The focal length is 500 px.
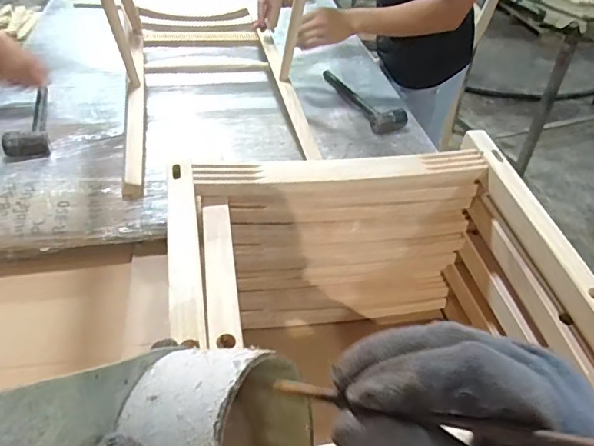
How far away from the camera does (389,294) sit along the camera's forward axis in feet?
2.71

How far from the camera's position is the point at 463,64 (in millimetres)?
1495

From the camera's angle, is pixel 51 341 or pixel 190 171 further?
pixel 51 341

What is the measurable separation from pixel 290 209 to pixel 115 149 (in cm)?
56.2

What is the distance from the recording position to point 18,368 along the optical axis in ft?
2.56

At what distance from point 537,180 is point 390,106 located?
61.32 inches

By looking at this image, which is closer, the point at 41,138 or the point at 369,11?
the point at 41,138

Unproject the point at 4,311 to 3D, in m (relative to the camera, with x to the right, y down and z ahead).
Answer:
(-0.481, 0.145, 0.862)

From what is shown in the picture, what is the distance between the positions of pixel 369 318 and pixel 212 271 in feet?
1.24

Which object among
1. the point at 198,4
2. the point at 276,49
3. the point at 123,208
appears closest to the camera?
the point at 123,208

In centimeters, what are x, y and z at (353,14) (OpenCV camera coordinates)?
(13.8, -50.3, 120.4)

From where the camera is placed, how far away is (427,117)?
1.57 metres

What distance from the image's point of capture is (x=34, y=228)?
0.92 metres

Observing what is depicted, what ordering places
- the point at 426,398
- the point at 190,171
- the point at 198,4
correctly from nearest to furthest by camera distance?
the point at 426,398
the point at 190,171
the point at 198,4

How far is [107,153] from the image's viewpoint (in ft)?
3.55

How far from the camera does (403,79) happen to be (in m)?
1.51

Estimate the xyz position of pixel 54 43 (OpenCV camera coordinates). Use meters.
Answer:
(-0.746, -0.555, 1.603)

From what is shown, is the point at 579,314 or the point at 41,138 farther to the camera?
the point at 41,138

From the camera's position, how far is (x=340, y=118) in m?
1.26

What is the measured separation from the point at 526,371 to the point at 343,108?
1197mm

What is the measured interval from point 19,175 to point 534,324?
3.099 feet

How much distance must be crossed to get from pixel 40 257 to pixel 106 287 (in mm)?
176

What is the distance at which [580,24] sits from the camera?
2014 mm
